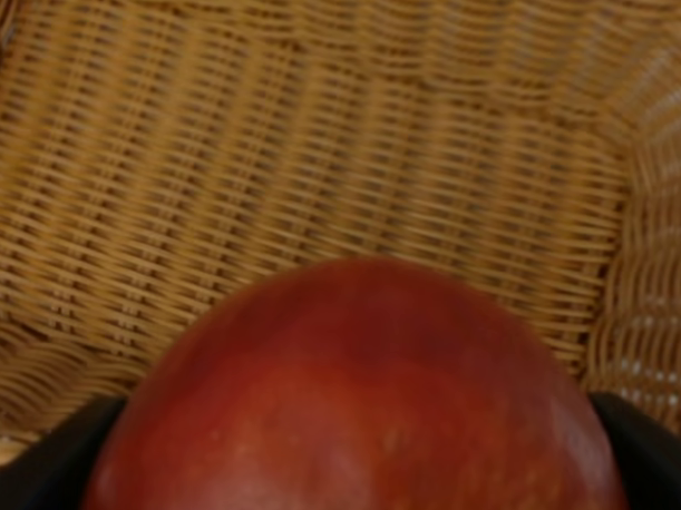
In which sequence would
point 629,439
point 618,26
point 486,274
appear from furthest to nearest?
point 486,274 → point 618,26 → point 629,439

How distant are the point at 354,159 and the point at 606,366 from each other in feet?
0.37

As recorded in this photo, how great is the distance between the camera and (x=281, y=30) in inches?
9.85

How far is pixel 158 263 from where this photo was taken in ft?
0.79

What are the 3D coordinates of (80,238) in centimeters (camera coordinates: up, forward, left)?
(0.6, 24.4, 9.4)

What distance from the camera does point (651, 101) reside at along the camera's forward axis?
228 millimetres

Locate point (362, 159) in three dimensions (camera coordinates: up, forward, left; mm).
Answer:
(35, 247, -8)

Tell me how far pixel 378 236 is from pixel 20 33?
0.15m

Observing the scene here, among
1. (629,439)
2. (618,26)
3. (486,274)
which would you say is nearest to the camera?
(629,439)

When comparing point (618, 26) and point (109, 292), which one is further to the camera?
point (109, 292)

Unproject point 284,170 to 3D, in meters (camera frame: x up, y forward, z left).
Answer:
(0.031, 0.247, 0.021)

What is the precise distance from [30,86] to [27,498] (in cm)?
20.1

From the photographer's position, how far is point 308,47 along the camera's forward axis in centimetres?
25.0

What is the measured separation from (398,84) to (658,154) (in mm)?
93

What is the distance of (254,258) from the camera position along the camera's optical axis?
24.1cm

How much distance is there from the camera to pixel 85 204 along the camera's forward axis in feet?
0.80

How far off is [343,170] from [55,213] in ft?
0.35

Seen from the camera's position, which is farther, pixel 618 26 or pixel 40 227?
pixel 40 227

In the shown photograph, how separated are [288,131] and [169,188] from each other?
0.159ft

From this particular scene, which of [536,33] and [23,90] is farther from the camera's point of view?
[23,90]

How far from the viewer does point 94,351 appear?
0.781 feet

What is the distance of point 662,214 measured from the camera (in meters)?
0.22

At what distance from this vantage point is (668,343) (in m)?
0.20
